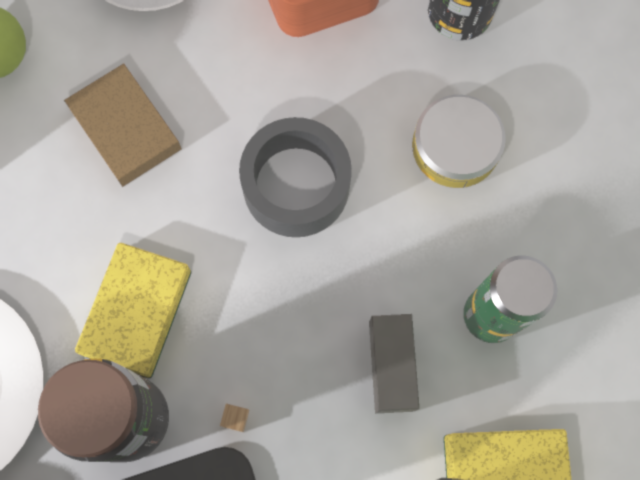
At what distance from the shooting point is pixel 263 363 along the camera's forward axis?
810 mm

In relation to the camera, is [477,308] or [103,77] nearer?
[477,308]

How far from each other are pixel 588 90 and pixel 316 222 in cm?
31.0

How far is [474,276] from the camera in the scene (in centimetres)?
83.2

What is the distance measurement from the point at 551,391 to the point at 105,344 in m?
0.40

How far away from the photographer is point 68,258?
32.76 inches

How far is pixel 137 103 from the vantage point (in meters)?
0.85

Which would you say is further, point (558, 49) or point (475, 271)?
point (558, 49)

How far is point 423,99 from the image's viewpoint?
0.88 meters

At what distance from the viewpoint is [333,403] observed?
2.630ft

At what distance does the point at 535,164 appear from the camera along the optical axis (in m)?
0.86

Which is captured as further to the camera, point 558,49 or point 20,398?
point 558,49

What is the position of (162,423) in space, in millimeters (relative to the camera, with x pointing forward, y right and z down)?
(758, -135, 157)

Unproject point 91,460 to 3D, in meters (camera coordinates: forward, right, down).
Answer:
(0.657, -0.169, 0.163)

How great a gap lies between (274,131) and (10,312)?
289 mm

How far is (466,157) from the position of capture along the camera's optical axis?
824 millimetres

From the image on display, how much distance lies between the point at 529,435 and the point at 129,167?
43.4 cm
